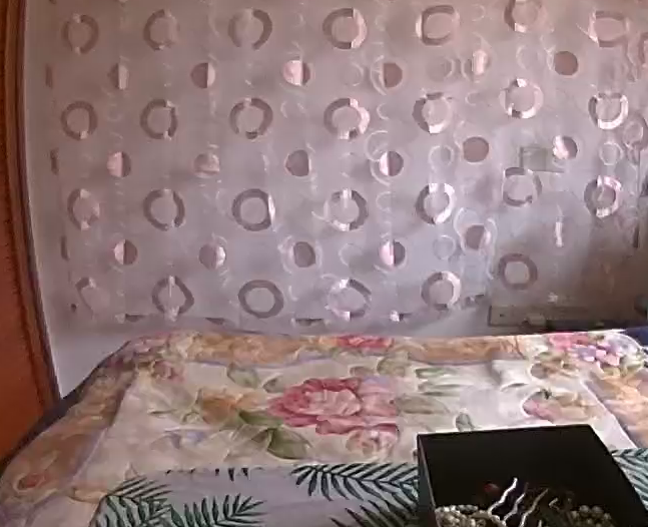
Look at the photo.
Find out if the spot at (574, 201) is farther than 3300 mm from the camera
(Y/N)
N.
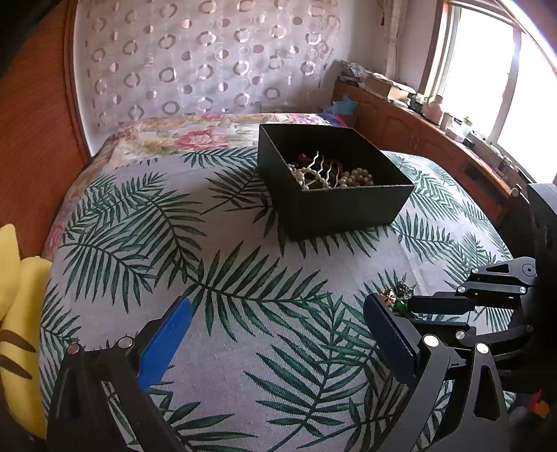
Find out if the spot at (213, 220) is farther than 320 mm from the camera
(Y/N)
N.
